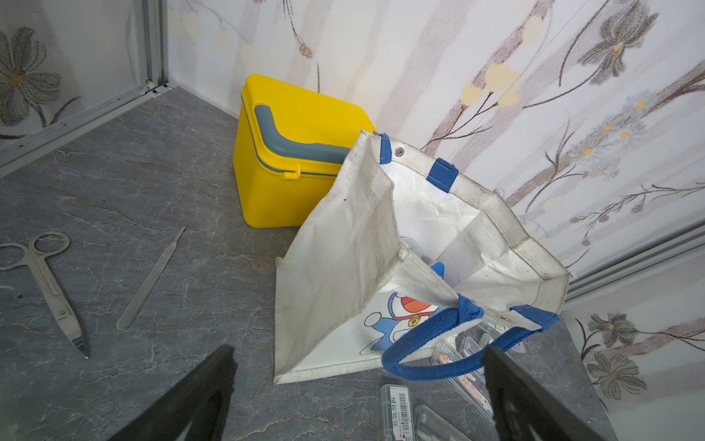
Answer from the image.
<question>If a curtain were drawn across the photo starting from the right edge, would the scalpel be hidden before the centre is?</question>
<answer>no</answer>
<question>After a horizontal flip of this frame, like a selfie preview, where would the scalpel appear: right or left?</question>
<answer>right</answer>
